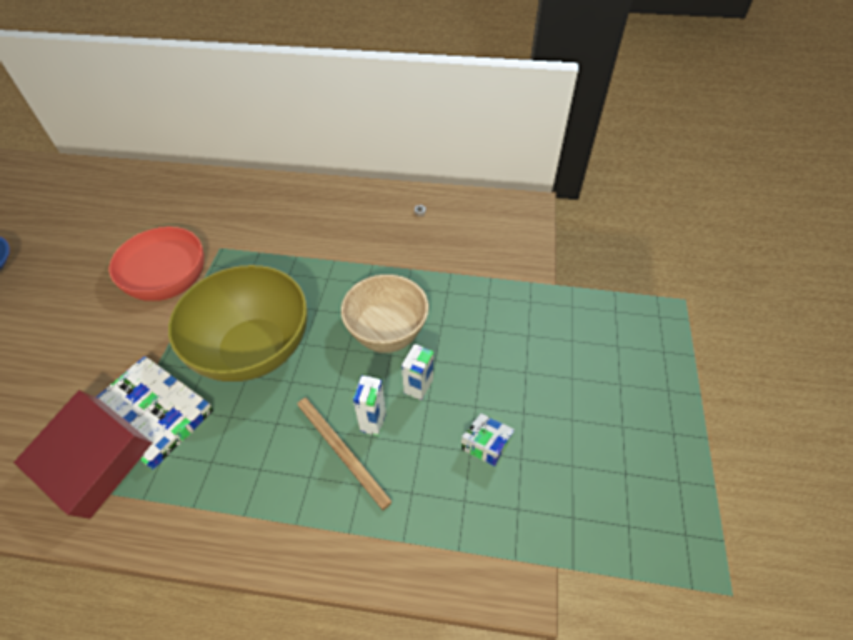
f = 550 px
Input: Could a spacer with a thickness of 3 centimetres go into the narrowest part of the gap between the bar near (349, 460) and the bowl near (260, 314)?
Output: yes
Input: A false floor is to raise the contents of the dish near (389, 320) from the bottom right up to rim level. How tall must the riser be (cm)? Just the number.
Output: 4
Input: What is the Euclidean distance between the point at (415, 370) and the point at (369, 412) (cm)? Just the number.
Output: 7
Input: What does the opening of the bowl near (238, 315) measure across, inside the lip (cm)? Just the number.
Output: 15
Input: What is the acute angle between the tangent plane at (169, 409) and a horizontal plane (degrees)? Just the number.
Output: 0
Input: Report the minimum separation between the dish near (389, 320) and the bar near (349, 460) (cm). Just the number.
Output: 9
